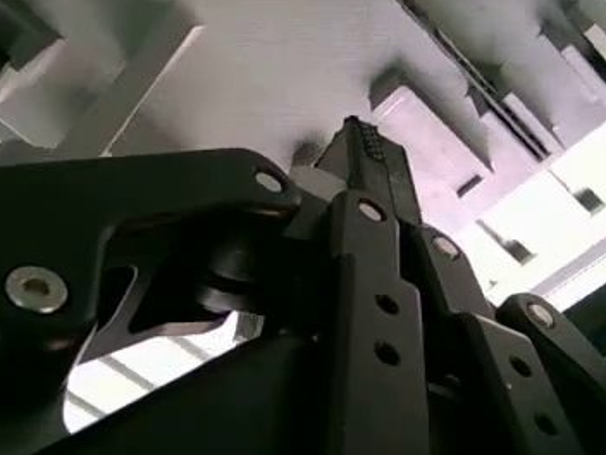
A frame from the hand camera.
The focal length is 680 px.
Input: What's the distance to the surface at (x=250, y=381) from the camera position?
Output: 8.3 cm.
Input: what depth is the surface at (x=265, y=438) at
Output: 7.6 cm.
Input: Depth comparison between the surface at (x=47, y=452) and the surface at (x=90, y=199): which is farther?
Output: The surface at (x=90, y=199).
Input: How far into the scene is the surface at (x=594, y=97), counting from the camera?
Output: 26.5 cm.
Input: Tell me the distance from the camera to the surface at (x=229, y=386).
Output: 8.1 cm.
